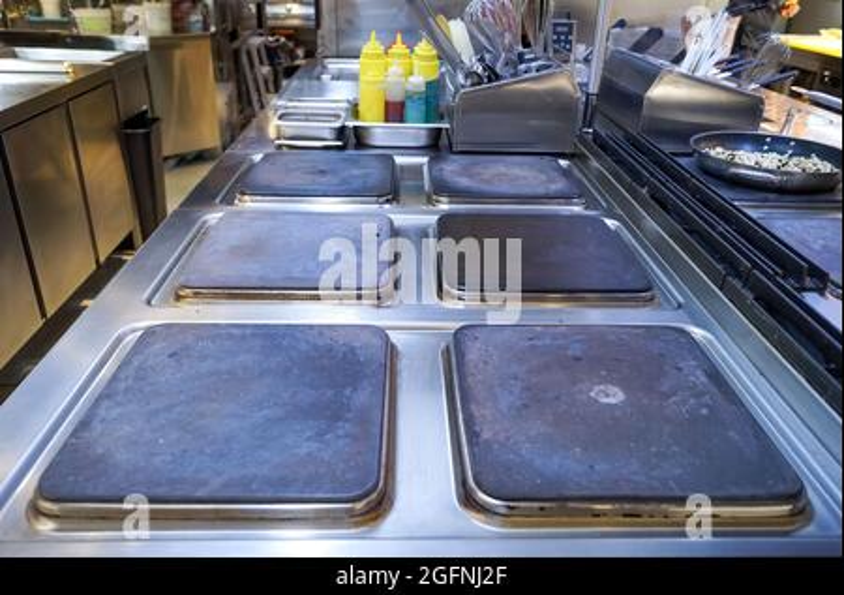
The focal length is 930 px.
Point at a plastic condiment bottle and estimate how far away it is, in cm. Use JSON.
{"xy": [372, 81], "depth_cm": 178.9}
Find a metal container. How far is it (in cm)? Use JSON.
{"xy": [398, 134], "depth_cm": 180.3}
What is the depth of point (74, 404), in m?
1.067
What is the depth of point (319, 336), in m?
1.156
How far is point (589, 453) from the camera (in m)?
1.013
